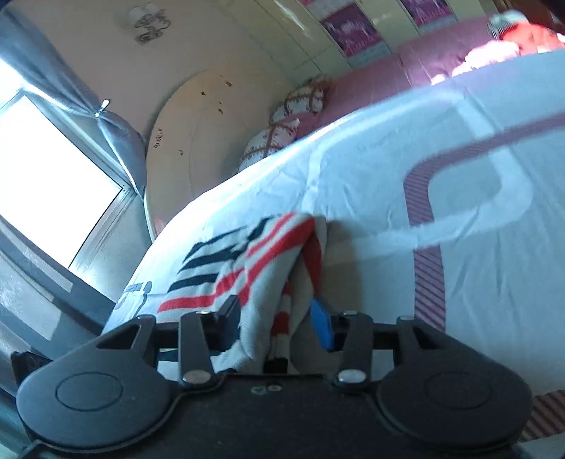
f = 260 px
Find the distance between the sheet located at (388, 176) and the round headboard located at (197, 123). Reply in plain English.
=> Going straight from the sheet located at (388, 176) to the round headboard located at (197, 123) covers 1.86 m.
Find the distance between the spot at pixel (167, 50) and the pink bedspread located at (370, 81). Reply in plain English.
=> Going straight from the spot at pixel (167, 50) to the pink bedspread located at (370, 81) covers 1.69 m.
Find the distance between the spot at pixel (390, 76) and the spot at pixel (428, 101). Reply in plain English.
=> Going straight from the spot at pixel (390, 76) to the spot at pixel (428, 101) covers 1.08 m.
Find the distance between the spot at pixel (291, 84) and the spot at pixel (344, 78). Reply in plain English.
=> Going straight from the spot at pixel (291, 84) to the spot at pixel (344, 78) covers 0.90 m.
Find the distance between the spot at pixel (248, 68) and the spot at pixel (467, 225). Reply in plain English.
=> Going straight from the spot at pixel (248, 68) to the spot at pixel (467, 225) covers 2.85 m.
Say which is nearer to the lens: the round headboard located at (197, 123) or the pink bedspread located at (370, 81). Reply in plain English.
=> From the camera's viewpoint, the closer of the round headboard located at (197, 123) and the pink bedspread located at (370, 81) is the pink bedspread.
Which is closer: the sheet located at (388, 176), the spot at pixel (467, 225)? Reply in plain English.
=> Checking the sheet located at (388, 176) against the spot at pixel (467, 225), the one with less depth is the spot at pixel (467, 225).
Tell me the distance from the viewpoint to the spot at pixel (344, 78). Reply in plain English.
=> The camera sees the spot at pixel (344, 78) at a depth of 1.65 m.
